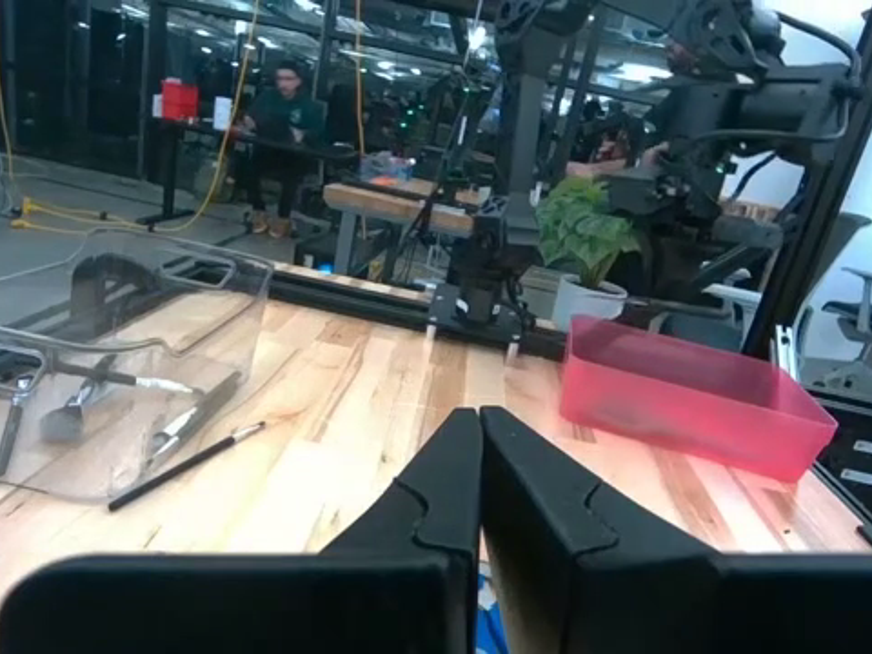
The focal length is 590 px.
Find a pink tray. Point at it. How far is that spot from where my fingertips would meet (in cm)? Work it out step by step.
Where the fingertips would meet: at (485, 436), depth ~ 11.0 cm
Pink tray: at (707, 402), depth ~ 57.9 cm
Forward = object depth - fingertip depth = 57.9 - 11.0 = 46.9 cm
Right of the fingertips ~ 26.3 cm
Down from the fingertips ~ 4.9 cm
Distance = sqrt(forward**2 + right**2 + down**2) = sqrt(46.9**2 + 26.3**2 + 4.9**2) = 54.0 cm
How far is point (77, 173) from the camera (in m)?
4.619
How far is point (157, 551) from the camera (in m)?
0.341
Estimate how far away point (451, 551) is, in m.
0.058
